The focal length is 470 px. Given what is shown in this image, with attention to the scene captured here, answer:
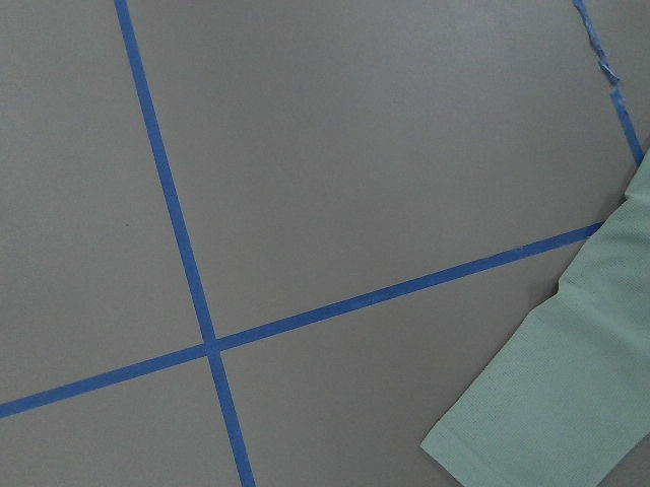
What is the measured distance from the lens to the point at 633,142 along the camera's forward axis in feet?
1.369

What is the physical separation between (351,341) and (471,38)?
288mm

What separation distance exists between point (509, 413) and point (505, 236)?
0.469 ft

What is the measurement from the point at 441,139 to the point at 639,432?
0.288m

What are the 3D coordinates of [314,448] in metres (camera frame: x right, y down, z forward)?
(-0.009, 0.157, 0.365)

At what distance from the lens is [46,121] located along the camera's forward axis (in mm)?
389

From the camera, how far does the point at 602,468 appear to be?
37.3cm

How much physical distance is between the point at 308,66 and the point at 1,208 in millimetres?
277

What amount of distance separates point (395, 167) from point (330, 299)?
125 millimetres

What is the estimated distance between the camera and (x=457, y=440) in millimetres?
370

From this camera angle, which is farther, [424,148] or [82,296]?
[424,148]

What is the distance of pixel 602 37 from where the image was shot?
430mm

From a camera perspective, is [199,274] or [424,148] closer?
[199,274]

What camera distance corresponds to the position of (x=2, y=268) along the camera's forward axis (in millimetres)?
370

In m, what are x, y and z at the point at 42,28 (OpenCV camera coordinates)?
(-0.242, -0.186, 0.400)

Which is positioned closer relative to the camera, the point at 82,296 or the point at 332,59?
the point at 82,296

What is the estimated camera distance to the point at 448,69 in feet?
1.367

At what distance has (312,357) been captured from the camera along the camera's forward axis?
37.5cm

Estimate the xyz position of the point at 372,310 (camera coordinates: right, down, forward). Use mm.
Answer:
(38, 53, 383)

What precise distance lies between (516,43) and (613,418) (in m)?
0.330

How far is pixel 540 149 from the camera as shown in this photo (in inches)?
16.19
